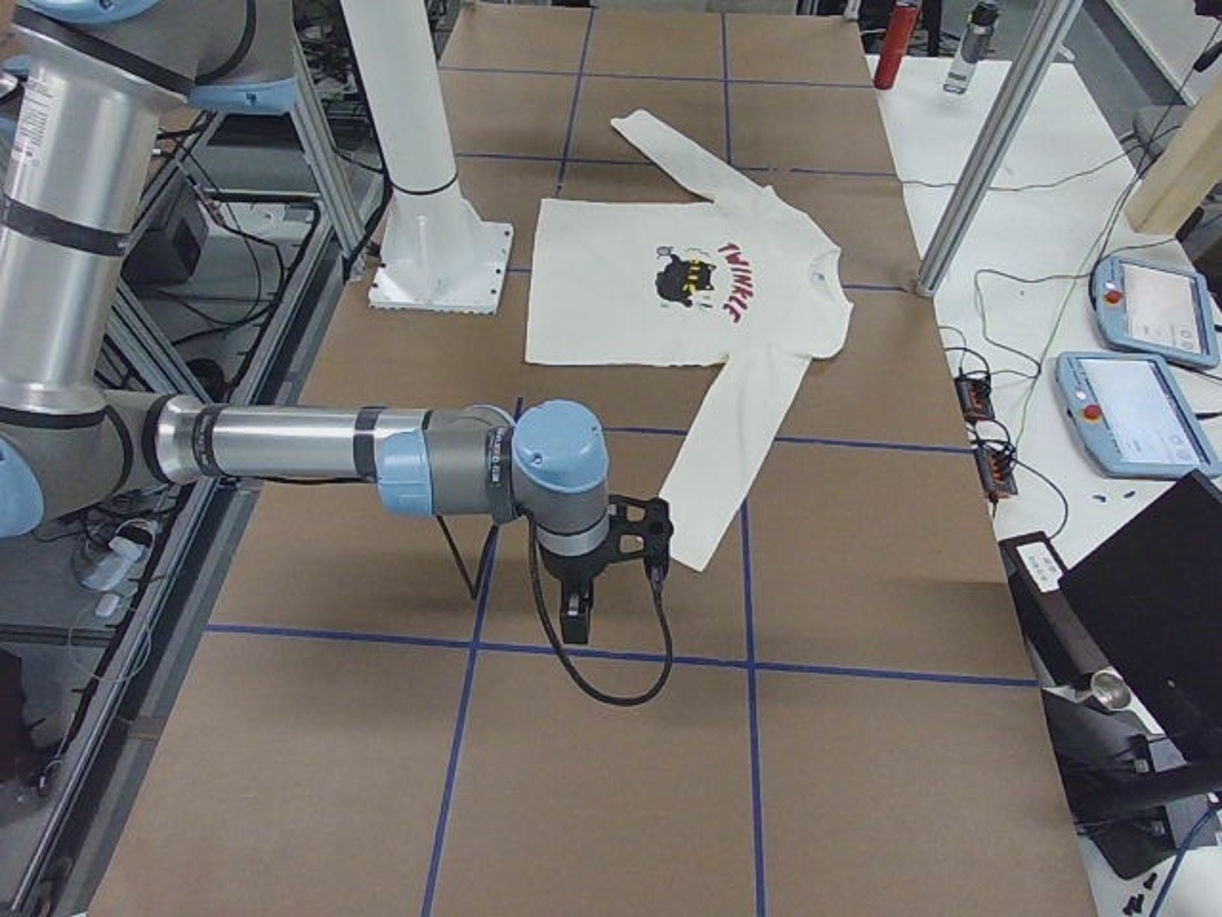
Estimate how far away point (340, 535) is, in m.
1.121
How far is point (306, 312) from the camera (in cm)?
257.8
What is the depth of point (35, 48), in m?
0.512
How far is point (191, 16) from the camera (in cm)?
54.6
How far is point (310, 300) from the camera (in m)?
2.611
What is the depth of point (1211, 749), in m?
0.862
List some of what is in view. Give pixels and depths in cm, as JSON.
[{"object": "red water bottle", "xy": [900, 31], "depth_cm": 196.7}, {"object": "wooden beam", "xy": [1186, 174], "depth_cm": 159.1}, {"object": "clear grey water bottle", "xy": [976, 37], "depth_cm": 196.8}, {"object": "small orange circuit board", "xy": [972, 390], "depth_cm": 138.6}]
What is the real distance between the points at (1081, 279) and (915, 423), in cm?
73.2
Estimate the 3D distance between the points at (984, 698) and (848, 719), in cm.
19.5
